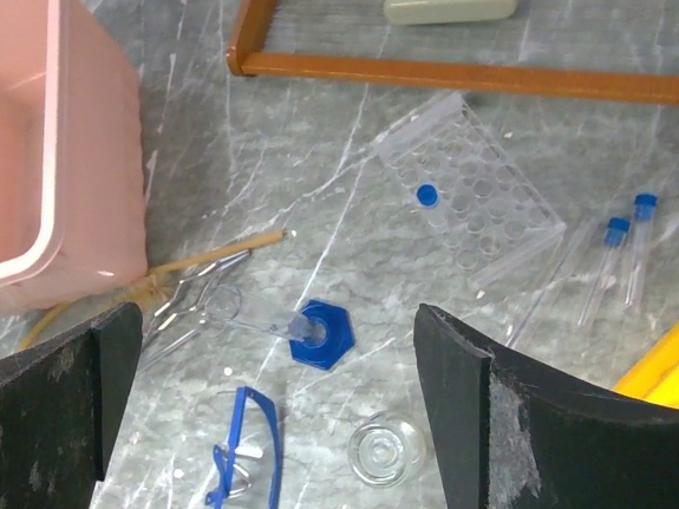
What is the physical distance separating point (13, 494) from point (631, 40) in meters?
0.478

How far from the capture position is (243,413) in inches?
14.93

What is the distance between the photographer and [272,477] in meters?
0.401

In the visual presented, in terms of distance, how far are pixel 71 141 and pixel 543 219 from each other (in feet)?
1.180

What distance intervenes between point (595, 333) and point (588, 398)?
324 mm

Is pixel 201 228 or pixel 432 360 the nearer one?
pixel 432 360

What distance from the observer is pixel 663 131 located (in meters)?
0.391

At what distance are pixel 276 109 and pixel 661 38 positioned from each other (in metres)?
0.314

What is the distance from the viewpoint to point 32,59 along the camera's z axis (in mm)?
505

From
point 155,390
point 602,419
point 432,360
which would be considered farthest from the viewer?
point 155,390

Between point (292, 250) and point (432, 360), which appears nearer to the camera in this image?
point (432, 360)

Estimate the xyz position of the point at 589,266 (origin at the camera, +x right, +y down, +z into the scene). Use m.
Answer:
(0.177, 0.008, 0.381)

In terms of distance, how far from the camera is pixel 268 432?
41.1 centimetres

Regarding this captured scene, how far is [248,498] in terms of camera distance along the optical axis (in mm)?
402

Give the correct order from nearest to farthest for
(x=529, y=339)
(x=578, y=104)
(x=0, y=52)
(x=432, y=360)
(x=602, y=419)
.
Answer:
1. (x=602, y=419)
2. (x=432, y=360)
3. (x=529, y=339)
4. (x=578, y=104)
5. (x=0, y=52)

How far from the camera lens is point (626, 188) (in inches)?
15.26

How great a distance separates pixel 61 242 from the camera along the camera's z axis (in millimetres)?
343

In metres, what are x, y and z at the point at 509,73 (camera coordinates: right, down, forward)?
(0.131, -0.140, 0.408)

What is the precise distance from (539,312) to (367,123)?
8.27 inches

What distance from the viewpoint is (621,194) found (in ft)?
1.273

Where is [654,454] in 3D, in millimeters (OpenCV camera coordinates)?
(31, 20, 53)

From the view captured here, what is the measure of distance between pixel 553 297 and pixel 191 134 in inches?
14.10
